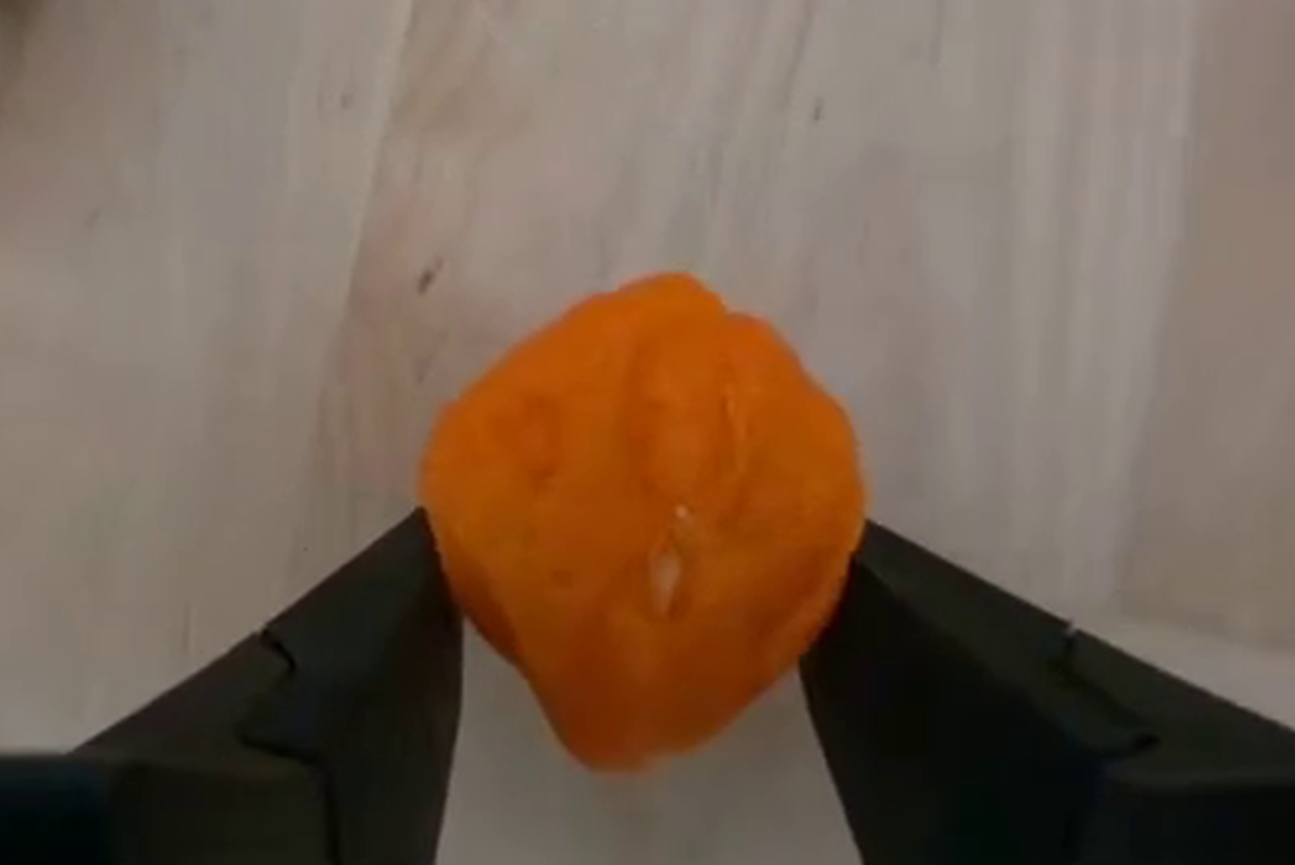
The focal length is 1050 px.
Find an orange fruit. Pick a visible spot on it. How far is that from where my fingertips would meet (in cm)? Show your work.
Where the fingertips would meet: pixel (619, 539), depth ≈ 10.9 cm
Orange fruit: pixel (649, 552), depth ≈ 8.3 cm
Ahead = object depth - fingertip depth = 8.3 - 10.9 = -2.6 cm
Right of the fingertips ≈ 0.0 cm
Down from the fingertips ≈ -0.3 cm
Straight-line distance = sqrt(ahead^2 + right^2 + down^2) = sqrt((-2.6)^2 + 0.0^2 + (-0.3)^2) = 2.6 cm
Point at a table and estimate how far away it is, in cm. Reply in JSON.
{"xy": [1163, 160], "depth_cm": 12.4}
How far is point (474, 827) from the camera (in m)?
0.117
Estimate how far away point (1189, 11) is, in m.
0.126
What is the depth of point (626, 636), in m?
0.084
